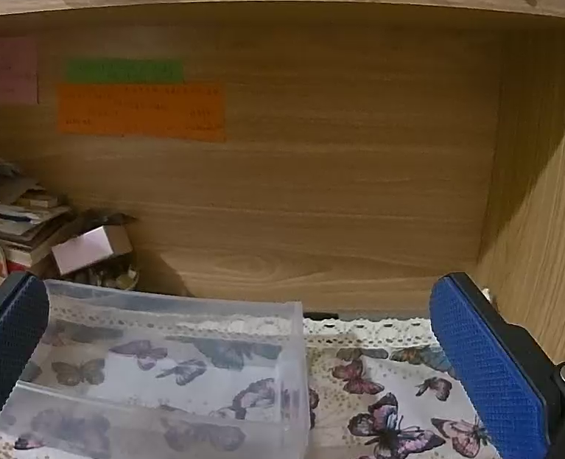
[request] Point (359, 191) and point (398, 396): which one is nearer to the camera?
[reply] point (398, 396)
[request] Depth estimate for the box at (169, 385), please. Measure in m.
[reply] 0.408 m
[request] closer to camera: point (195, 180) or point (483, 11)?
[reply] point (483, 11)
